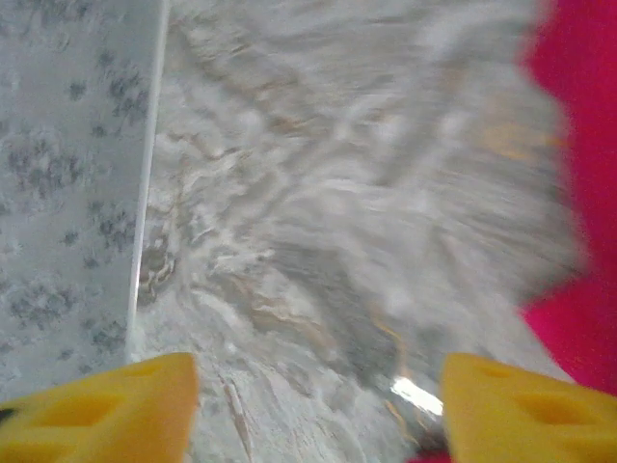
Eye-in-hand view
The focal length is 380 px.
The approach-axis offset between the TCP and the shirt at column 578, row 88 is 5.8 cm.
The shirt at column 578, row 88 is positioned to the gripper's right.
